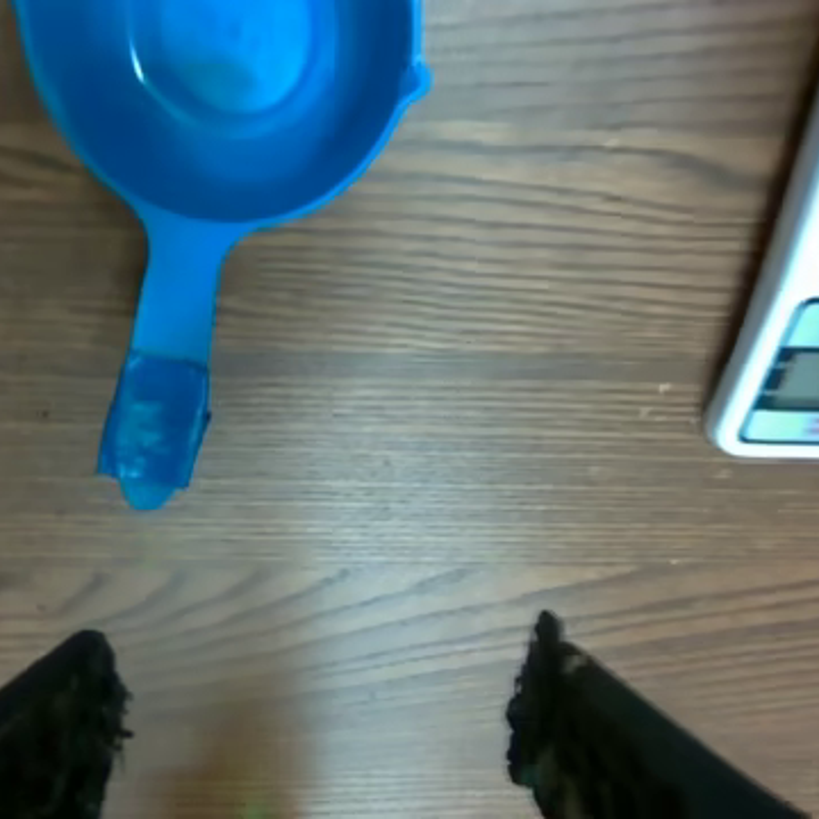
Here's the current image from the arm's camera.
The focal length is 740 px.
sideways move to the handle at (180, 301): 4 centimetres left
